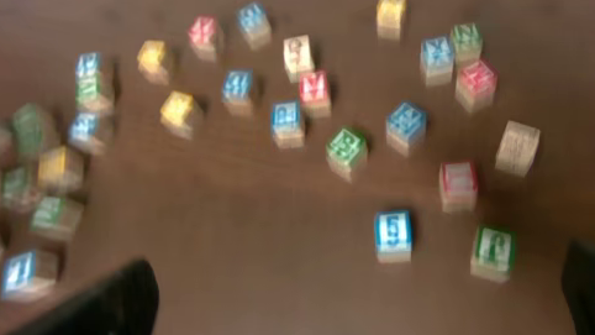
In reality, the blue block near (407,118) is three centimetres wide.
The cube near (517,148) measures three centimetres across.
